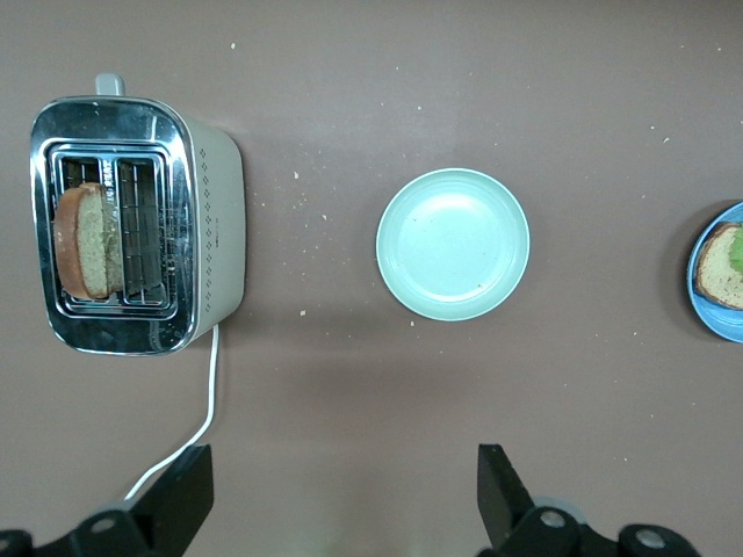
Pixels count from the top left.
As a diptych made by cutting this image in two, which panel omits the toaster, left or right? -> right
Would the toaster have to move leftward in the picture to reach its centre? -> no
